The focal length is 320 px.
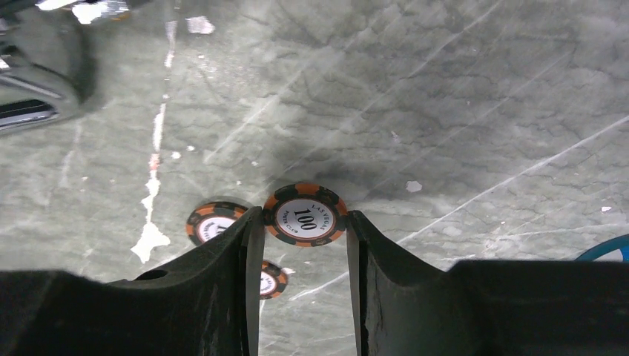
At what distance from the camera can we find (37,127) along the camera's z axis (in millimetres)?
139

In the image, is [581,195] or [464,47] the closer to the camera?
[464,47]

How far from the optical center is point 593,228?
6.58 inches

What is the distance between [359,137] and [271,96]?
1.59 inches

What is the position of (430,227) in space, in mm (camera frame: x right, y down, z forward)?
(58, 27, 170)

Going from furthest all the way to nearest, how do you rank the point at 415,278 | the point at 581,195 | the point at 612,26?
the point at 581,195 > the point at 612,26 > the point at 415,278

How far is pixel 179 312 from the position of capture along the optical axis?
53mm

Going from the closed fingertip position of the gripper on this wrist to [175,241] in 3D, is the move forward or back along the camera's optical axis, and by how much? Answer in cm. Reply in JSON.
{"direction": "forward", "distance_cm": 3.5}

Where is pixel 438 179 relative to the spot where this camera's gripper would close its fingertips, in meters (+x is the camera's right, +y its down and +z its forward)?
(0.061, -0.017, 0.001)

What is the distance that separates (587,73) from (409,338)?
0.12 metres

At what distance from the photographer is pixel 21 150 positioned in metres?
0.15

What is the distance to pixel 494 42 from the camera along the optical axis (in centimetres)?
11.2

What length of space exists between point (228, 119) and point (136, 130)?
4.2 centimetres

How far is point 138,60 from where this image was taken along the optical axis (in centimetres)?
12.0

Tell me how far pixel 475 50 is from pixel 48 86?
0.15m

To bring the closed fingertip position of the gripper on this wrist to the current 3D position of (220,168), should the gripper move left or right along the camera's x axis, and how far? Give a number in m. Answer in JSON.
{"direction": "left", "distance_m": 0.041}

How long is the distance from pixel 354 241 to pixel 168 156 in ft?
0.31

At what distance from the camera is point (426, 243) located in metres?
0.18

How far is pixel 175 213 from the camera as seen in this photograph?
0.556 ft

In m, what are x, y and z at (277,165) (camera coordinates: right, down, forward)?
(-0.020, -0.005, 0.148)

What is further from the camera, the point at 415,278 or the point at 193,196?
the point at 193,196

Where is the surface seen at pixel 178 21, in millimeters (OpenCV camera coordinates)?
(-49, -54, 111)

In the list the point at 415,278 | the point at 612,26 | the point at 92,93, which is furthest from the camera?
the point at 92,93

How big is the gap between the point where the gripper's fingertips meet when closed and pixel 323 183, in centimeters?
1.8

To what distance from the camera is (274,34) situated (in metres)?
0.11

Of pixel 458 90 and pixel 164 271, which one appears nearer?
pixel 164 271

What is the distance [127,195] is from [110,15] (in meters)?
0.11
